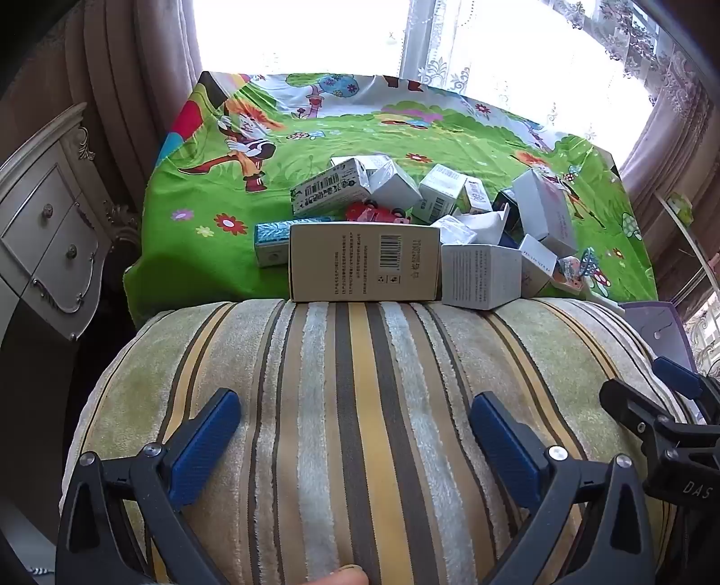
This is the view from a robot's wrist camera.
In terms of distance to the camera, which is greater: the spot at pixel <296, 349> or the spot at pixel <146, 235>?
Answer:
The spot at pixel <146, 235> is further away.
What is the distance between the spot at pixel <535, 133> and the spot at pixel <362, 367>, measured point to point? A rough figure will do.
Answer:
My estimate is 84 cm.
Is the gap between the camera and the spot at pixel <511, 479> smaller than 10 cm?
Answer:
Yep.
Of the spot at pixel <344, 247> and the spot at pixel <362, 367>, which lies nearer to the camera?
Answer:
The spot at pixel <362, 367> is nearer.
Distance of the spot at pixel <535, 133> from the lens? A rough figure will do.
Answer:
I'd estimate 54 cm.
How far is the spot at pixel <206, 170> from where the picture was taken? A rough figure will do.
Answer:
Roughly 27 cm.
